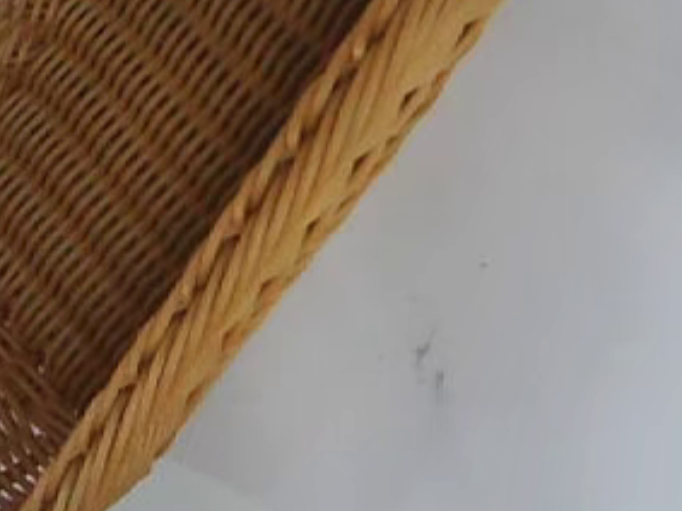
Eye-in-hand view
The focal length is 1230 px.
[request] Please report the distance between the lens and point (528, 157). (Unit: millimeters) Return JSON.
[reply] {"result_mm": 308}
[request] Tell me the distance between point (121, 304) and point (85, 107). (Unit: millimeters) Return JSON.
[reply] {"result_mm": 64}
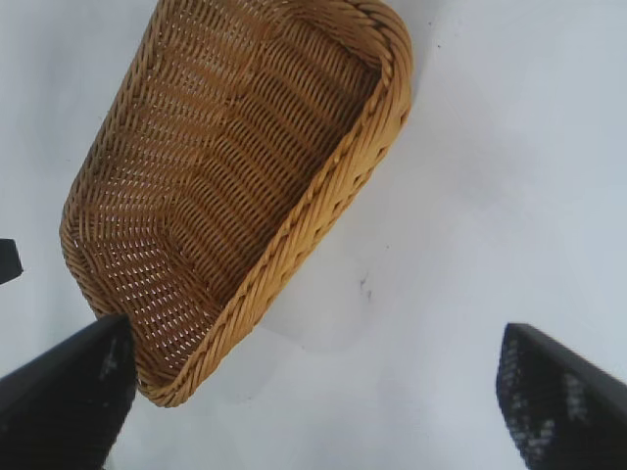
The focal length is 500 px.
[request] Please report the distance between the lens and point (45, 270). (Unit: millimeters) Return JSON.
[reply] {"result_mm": 546}
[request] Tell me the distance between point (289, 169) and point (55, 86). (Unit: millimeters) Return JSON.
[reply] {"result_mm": 328}
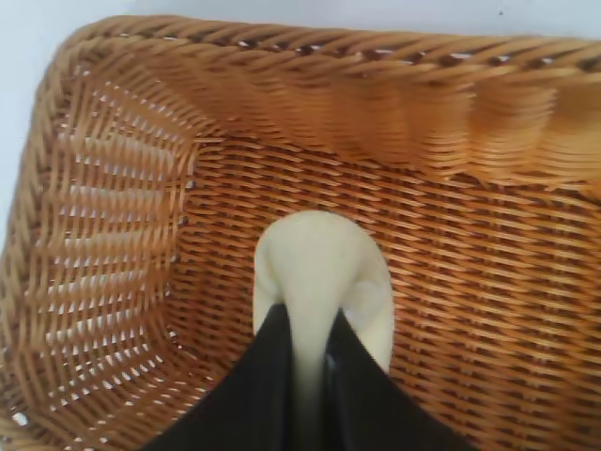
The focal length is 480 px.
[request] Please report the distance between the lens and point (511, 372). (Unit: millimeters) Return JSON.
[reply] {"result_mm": 193}
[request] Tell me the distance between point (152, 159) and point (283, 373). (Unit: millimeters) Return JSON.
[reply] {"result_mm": 185}
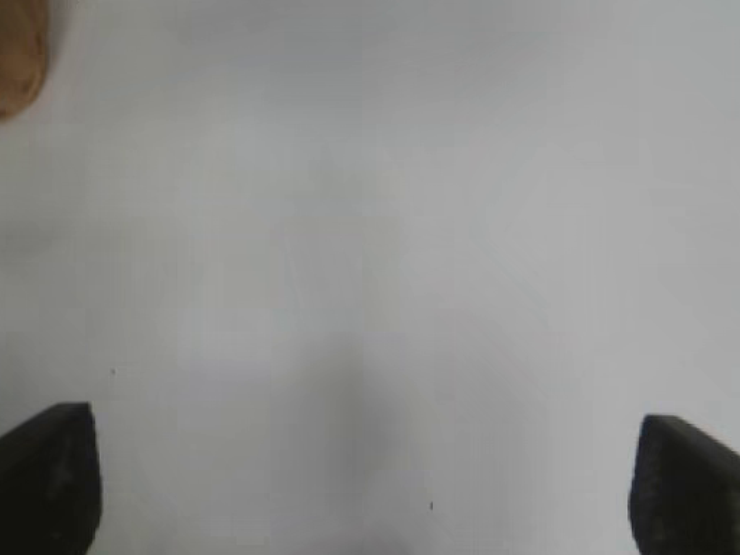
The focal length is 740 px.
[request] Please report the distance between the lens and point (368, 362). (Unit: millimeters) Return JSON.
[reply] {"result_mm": 291}
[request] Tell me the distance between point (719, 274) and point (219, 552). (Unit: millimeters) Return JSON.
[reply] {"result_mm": 222}
